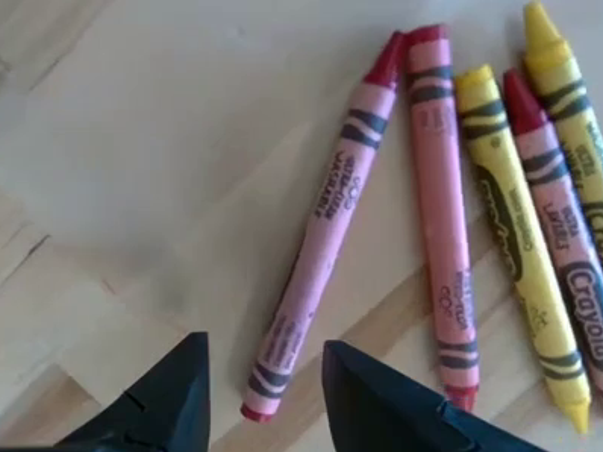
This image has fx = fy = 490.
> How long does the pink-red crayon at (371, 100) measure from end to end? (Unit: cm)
Looks like 9.2 centimeters.
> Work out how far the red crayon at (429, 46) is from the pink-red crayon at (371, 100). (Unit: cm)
Straight line: 1.6 centimeters.
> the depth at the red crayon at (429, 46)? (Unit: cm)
It's roughly 10.0 centimeters from the lens.
